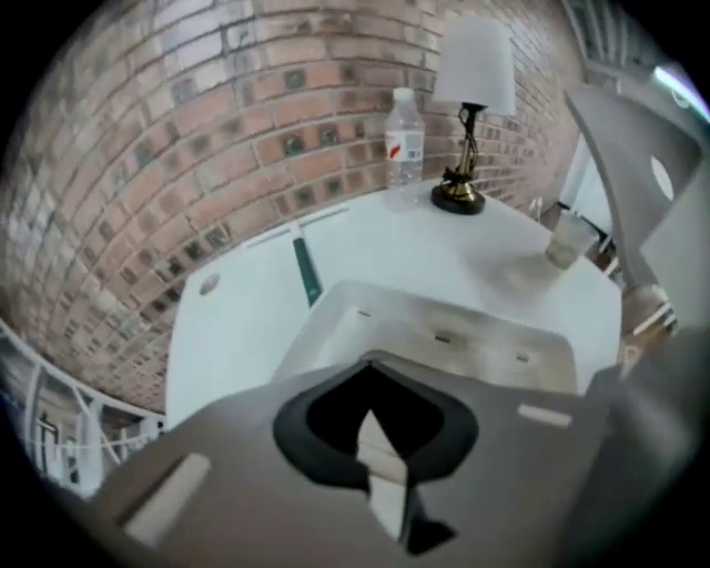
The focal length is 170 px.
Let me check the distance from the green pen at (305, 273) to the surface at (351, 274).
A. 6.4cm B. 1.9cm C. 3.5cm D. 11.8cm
A
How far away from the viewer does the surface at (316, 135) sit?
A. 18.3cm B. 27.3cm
B
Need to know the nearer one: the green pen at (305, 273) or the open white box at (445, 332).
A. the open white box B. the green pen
A
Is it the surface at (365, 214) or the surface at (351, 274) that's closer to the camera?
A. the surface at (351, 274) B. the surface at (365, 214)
A
